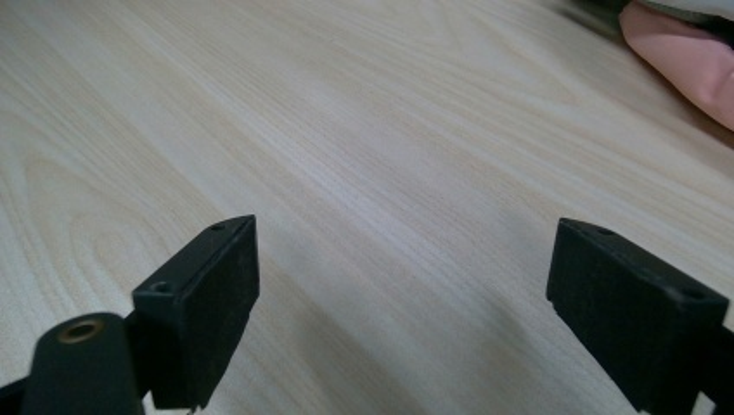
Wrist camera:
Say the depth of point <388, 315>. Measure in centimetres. 11.7cm or so.
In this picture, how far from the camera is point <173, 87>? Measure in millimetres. 167mm or so.
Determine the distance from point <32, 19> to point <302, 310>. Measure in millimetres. Best guess: 214mm.
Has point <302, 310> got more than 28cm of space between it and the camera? Nope.
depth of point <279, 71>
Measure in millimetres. The depth is 170mm.
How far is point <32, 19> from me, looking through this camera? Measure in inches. The depth is 7.6in.
